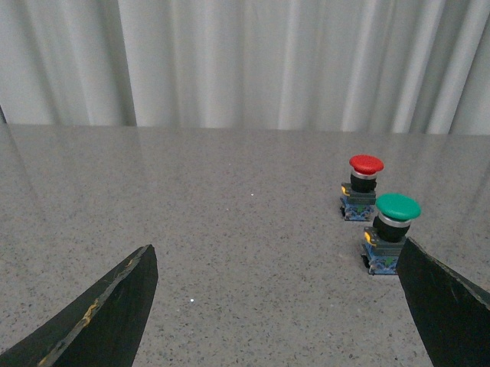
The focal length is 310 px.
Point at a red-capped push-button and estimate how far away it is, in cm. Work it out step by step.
Location: (366, 164)
Endpoints: (351, 164), (383, 164)
Apparent size = 383 − 351 = 32 px
Actual size ≈ 3.5 cm
Depth = focal length × actual size ÷ apparent size = 310 × 3.5 ÷ 32 = 33.9 cm
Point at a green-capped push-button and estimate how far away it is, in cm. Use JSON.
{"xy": [399, 206], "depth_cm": 27.1}
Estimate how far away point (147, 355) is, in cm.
22.5
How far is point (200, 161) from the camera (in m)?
0.526
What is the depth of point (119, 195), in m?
0.425
